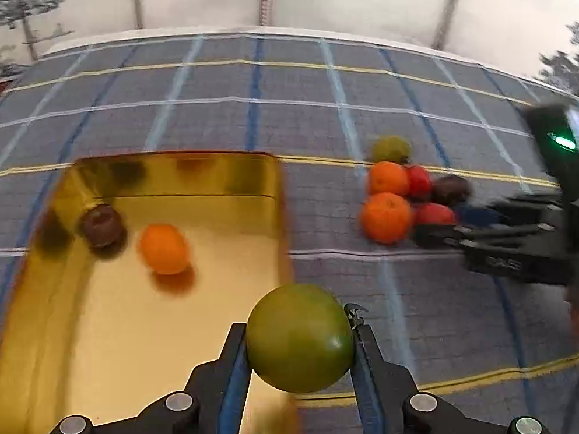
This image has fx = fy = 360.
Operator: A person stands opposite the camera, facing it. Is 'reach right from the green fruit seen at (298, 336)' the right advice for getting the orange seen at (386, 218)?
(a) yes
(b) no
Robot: b
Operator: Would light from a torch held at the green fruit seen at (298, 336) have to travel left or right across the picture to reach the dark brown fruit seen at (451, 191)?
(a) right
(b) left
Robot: a
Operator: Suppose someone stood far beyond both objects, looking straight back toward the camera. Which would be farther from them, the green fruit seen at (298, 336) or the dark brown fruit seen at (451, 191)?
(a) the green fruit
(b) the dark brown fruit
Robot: a
